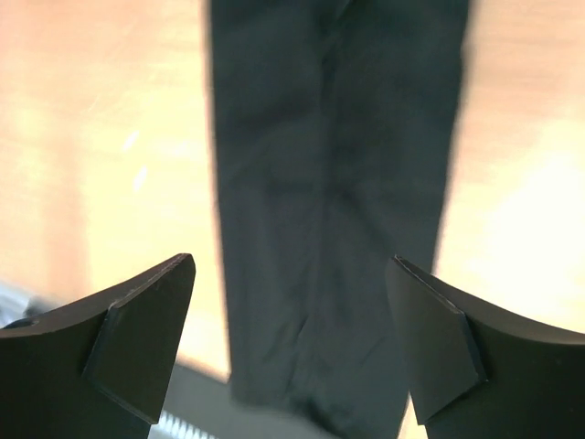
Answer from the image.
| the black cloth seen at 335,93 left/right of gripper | Right |
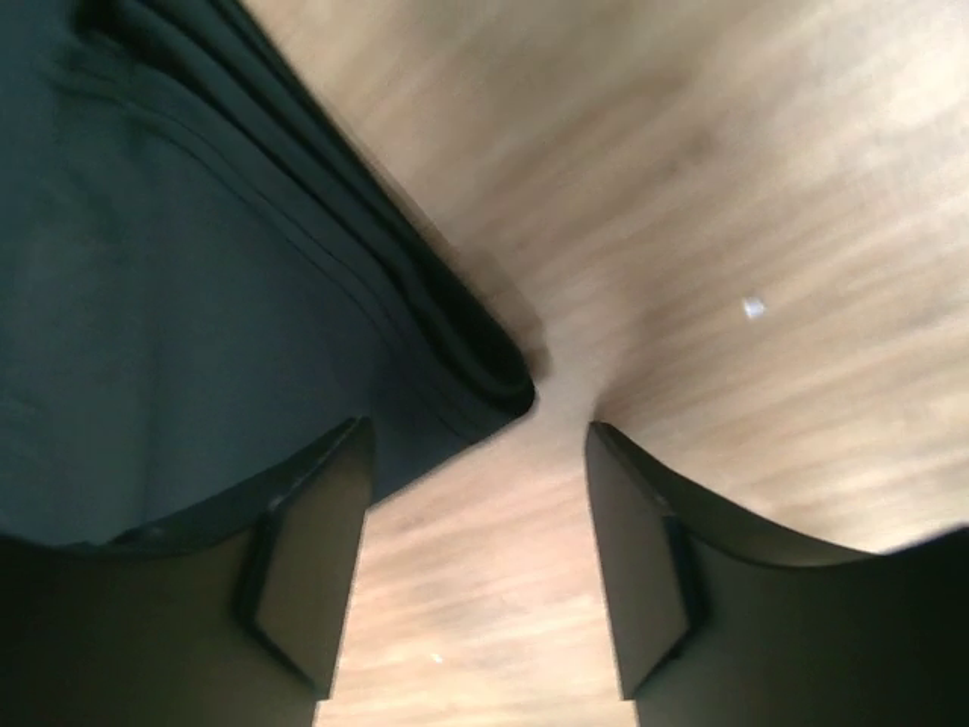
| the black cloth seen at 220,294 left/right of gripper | Left |
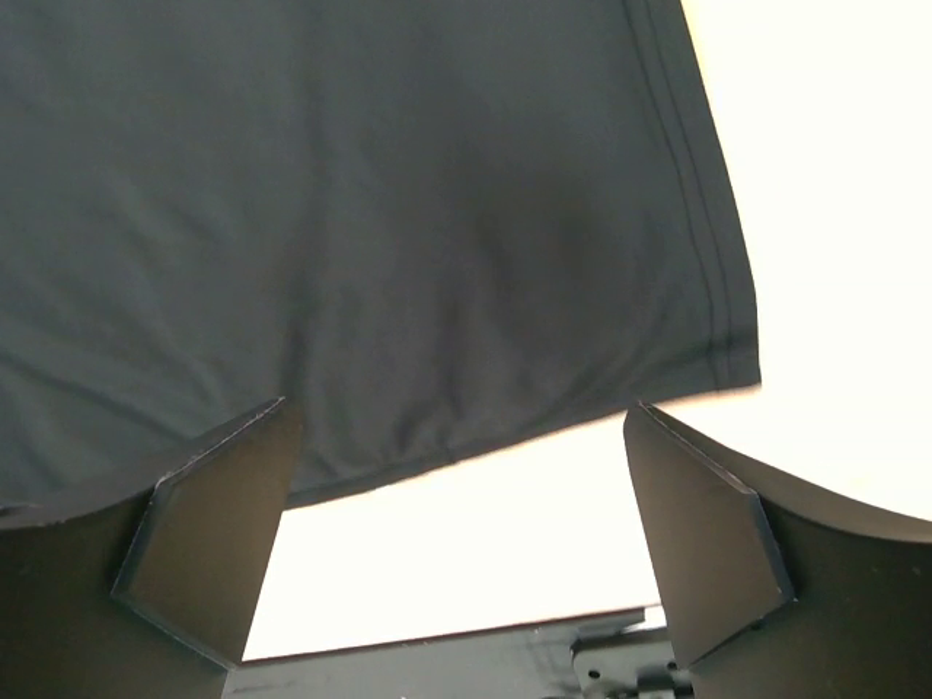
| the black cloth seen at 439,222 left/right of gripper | Left |
